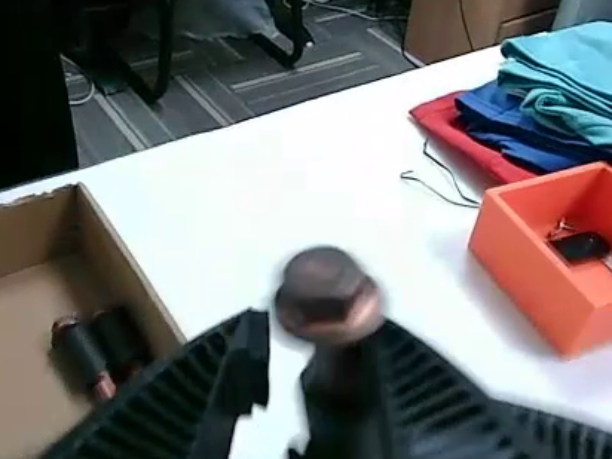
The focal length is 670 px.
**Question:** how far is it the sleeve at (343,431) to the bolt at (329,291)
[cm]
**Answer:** approximately 3.5 cm

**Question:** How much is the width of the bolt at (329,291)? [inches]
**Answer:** approximately 0.8 in

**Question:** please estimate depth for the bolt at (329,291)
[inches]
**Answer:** approximately 4.7 in

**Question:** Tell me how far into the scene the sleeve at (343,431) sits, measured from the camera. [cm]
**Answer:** approximately 13.7 cm

